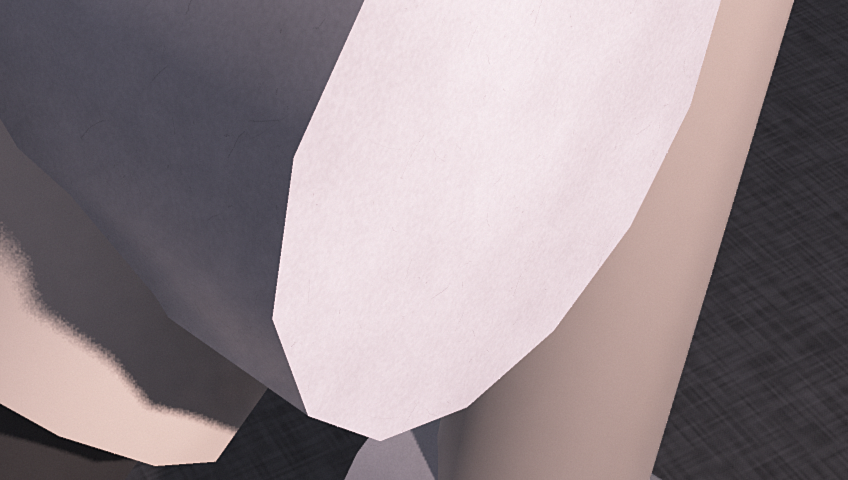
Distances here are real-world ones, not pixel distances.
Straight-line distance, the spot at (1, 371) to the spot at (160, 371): 2.4cm.
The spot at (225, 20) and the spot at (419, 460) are 40.3cm apart.
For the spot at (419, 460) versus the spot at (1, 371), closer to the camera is the spot at (1, 371).
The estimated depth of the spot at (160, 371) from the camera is 22.9cm.
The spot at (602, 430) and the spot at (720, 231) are 8.2cm apart.
